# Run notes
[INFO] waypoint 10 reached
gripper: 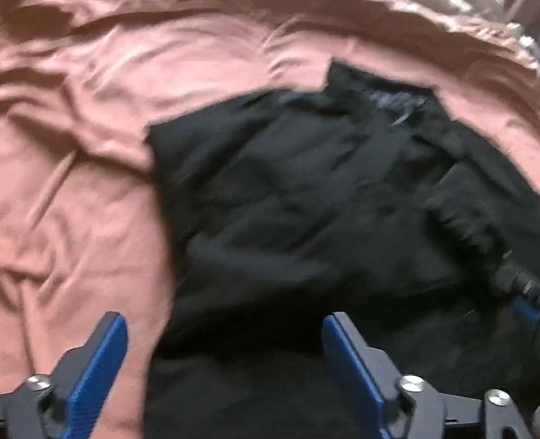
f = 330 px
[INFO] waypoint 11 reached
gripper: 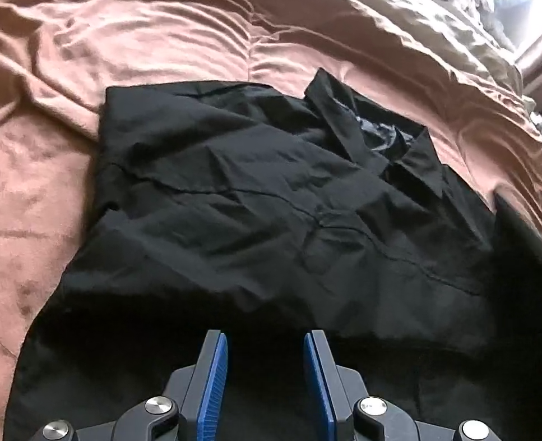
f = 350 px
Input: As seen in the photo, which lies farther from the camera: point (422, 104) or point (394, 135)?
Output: Point (422, 104).
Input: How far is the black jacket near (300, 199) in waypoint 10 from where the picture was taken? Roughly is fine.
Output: It's roughly 9 inches from the lens.
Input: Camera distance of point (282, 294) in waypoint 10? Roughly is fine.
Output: Estimated at 7 inches.
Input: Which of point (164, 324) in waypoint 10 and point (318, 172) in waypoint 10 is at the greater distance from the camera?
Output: Looks like point (318, 172) in waypoint 10.
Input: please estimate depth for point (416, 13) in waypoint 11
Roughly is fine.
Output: Roughly 27 inches from the viewpoint.
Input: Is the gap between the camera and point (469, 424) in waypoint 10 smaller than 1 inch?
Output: No
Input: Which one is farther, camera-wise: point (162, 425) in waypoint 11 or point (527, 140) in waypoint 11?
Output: Point (527, 140) in waypoint 11 is further.
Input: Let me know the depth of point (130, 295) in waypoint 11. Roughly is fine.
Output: The depth is 6 inches.
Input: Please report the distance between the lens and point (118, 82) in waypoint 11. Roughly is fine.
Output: 10 inches.
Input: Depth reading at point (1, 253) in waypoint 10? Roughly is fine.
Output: Maybe 7 inches.
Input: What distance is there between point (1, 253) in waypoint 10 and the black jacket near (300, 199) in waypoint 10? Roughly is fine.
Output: Best guess: 9 inches.
